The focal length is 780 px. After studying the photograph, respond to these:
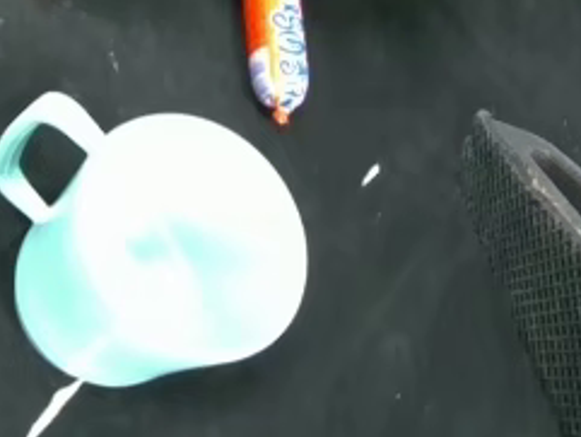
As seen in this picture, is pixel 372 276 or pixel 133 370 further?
pixel 372 276

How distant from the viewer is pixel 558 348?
11.3 centimetres

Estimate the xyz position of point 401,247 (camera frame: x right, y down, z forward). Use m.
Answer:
(0.052, 0.014, 0.410)

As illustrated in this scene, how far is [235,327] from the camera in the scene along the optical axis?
9.47 inches

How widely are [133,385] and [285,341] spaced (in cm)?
7.7

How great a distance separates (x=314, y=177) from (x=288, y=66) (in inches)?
2.20

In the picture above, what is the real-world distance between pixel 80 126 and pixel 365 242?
198 millimetres

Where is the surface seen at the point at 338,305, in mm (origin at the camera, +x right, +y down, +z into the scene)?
(20, 40, 375)

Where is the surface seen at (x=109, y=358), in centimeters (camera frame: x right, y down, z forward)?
(-6.1, 4.8, 26.0)

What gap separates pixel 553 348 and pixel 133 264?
133 mm

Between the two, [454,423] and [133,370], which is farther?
[454,423]

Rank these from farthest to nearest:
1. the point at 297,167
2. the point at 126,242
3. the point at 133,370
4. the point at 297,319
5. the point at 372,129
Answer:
the point at 372,129 → the point at 297,167 → the point at 297,319 → the point at 133,370 → the point at 126,242

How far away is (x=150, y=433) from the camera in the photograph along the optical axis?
0.300m

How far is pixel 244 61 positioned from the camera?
39.3cm

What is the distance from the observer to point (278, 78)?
377 millimetres

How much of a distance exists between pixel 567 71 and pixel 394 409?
0.908ft

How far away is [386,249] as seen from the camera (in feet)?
1.327

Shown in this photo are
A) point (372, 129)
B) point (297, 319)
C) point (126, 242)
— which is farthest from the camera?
point (372, 129)

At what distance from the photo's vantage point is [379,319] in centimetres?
38.6

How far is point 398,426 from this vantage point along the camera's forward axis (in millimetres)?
373

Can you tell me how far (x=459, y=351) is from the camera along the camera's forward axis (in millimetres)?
408

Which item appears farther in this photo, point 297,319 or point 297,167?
point 297,167

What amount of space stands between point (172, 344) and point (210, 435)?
4.07 inches
